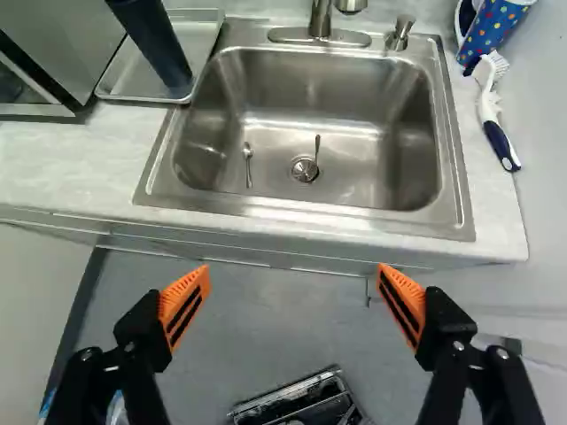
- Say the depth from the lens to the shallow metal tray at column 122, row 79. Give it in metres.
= 0.500
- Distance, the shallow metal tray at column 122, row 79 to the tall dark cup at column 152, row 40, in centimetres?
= 17.7
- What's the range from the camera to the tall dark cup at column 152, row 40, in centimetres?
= 39.4
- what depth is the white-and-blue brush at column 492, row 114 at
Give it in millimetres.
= 426
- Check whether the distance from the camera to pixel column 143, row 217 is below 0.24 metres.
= nope
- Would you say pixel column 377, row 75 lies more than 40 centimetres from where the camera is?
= yep
